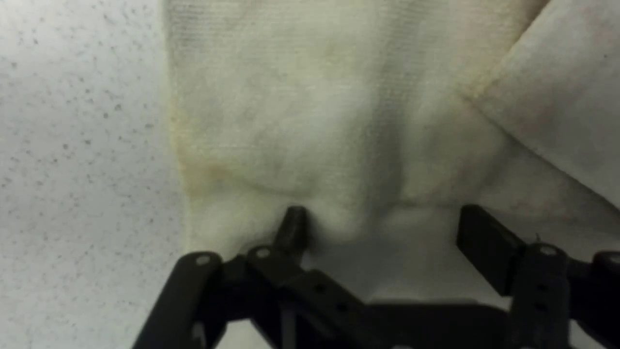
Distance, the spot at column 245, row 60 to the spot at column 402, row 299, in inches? 5.3 in.
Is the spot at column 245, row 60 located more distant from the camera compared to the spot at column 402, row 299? No.
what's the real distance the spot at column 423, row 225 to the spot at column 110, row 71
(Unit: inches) 5.8 in.
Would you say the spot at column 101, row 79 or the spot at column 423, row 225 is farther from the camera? The spot at column 423, row 225.
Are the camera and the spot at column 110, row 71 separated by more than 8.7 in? No.
